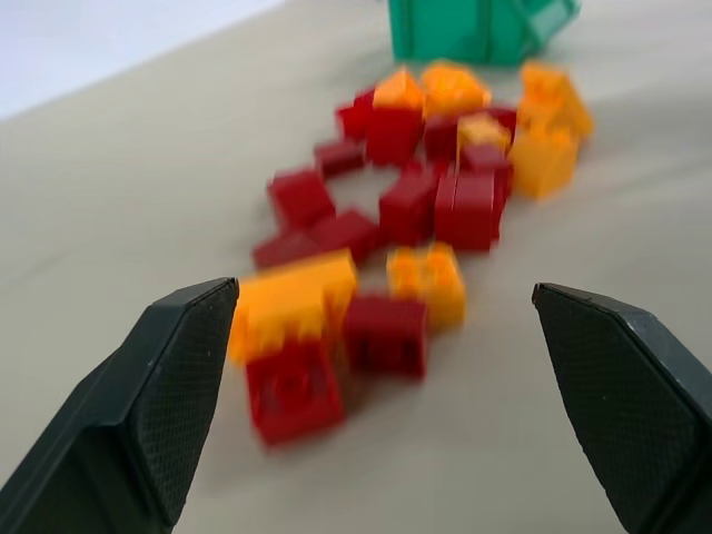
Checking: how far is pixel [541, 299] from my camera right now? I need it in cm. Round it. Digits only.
10
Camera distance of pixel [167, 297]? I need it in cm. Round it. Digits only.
8
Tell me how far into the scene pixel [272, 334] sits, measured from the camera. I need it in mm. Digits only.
164
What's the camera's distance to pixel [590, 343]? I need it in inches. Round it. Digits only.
3
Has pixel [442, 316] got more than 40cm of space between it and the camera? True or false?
False.
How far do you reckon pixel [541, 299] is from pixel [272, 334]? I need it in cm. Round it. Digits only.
10
